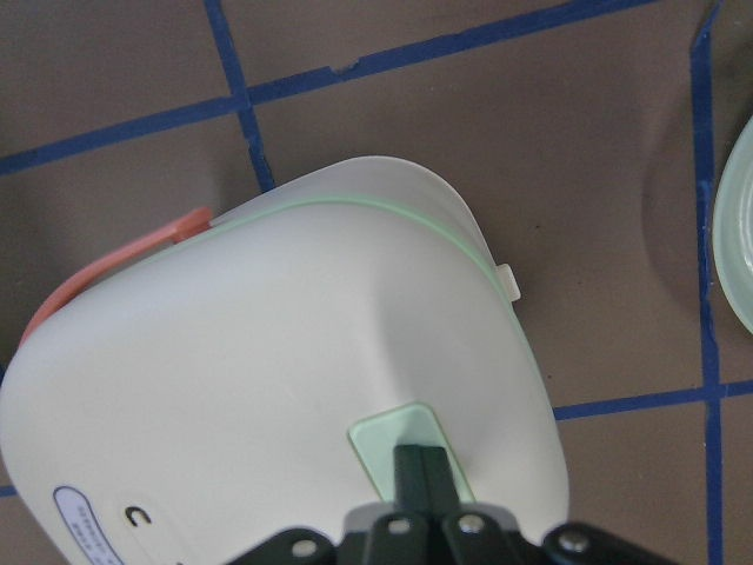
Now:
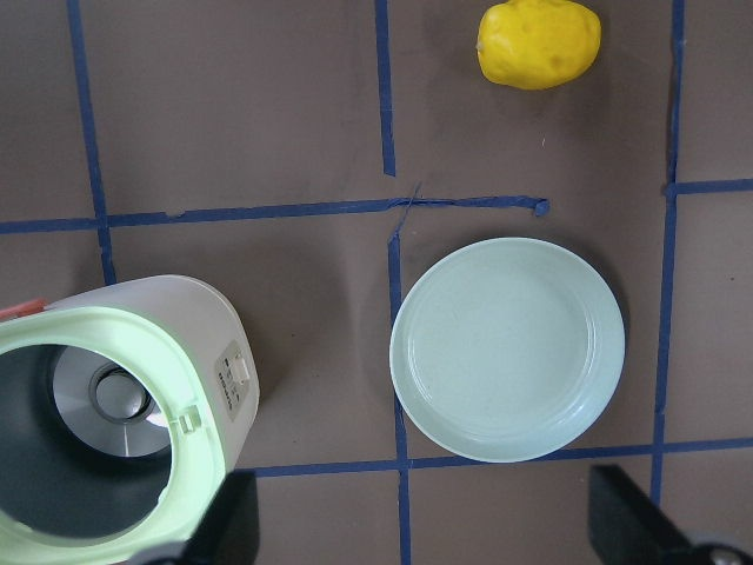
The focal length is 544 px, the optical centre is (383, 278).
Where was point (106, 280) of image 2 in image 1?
[262, 185]
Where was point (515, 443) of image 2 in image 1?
out of view
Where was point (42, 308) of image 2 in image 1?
[208, 225]
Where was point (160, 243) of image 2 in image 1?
[329, 116]
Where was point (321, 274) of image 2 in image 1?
[579, 123]
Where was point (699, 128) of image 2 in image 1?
out of view
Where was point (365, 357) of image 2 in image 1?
[653, 244]
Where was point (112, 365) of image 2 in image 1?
hidden
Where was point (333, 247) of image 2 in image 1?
[597, 75]
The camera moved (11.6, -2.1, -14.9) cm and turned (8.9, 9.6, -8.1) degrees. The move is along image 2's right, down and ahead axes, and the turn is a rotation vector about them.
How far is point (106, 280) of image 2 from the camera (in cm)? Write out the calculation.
In image 1: (262, 185)
Lens distortion: small
With the camera's turn undone = (262, 185) rotated by (-8.9, -9.6, 8.1) degrees = (174, 245)
Shift in x = 174 - 106 = 68 px
Pixels from centre = 174 - 383 = -209 px
Depth = (focal length · move right - pixels from centre · move ahead) / shift = (544 · 11.6 - (-209) · (-14.9)) / 68 = (6310.4 - 3114.1) / 68 = 3196.3 / 68 = 47.0 cm
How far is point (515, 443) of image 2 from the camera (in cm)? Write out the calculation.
In image 1: out of view, so can't triangulate
Depth by eye ≈ 48.6 cm
